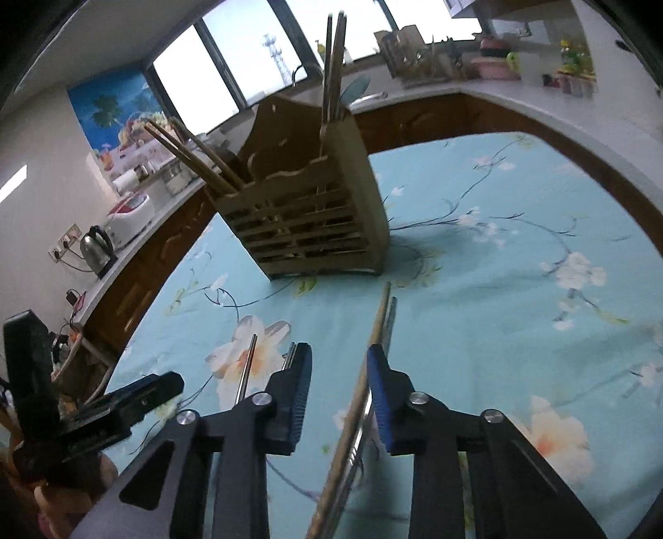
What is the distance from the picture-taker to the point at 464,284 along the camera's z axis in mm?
187

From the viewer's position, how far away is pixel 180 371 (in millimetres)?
243

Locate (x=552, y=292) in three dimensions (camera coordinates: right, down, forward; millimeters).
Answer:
(165, 6, 143)

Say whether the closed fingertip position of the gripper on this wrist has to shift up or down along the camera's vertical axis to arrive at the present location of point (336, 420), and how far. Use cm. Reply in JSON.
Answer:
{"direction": "down", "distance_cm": 5.3}

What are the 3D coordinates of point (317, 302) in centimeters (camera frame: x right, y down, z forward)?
(-1.8, 1.7, 23.9)

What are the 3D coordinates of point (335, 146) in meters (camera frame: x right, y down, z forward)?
(-0.001, -0.097, 0.162)

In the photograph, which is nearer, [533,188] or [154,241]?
[533,188]

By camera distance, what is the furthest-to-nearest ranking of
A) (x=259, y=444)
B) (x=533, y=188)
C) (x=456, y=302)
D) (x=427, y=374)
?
(x=533, y=188) → (x=456, y=302) → (x=427, y=374) → (x=259, y=444)

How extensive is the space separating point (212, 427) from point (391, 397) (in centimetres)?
6.2

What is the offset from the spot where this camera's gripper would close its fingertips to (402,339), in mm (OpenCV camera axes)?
(46, 3, 48)

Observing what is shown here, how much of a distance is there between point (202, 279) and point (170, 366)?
0.17 m

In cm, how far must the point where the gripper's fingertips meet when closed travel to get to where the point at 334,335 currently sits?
7.5

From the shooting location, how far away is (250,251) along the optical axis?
273 millimetres

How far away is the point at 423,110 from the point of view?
90.6 cm

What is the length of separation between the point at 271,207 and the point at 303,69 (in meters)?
1.74

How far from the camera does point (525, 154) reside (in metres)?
0.29

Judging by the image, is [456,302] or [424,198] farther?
[424,198]

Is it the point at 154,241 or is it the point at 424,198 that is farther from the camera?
the point at 154,241

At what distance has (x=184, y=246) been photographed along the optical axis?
112.9 centimetres

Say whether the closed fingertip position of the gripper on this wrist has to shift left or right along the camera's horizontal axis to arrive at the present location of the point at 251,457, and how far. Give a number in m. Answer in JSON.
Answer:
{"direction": "left", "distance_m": 0.024}

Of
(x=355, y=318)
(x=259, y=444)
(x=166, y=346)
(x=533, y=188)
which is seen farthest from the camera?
(x=166, y=346)

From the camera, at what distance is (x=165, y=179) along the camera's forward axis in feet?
4.72

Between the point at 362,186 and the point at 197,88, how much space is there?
7.813 feet

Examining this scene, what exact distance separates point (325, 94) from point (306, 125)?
0.166ft

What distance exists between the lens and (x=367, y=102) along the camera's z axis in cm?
102.7

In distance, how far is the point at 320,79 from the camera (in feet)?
4.18

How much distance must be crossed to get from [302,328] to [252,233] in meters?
0.11
